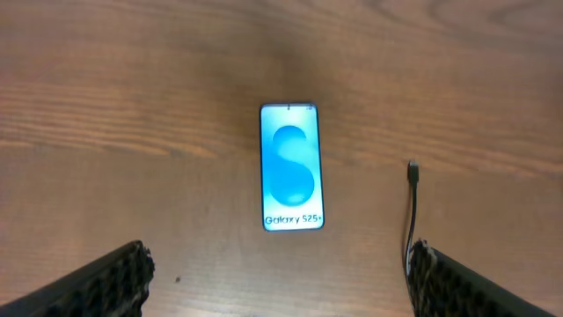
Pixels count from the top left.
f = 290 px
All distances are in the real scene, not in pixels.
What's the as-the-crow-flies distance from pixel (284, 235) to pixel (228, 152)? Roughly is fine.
As the crow flies, pixel (284, 235) to pixel (228, 152) is 5 inches.

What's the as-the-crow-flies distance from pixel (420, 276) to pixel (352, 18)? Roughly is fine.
As the crow flies, pixel (420, 276) to pixel (352, 18) is 16 inches.

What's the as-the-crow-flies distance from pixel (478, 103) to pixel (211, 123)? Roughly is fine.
As the crow flies, pixel (478, 103) to pixel (211, 123) is 15 inches.

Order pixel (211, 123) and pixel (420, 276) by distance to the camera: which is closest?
Comparing how far pixel (211, 123) and pixel (420, 276) are from the camera, the nearer is pixel (420, 276).

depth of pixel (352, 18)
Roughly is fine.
Pixel (352, 18) sits 16 inches from the camera.

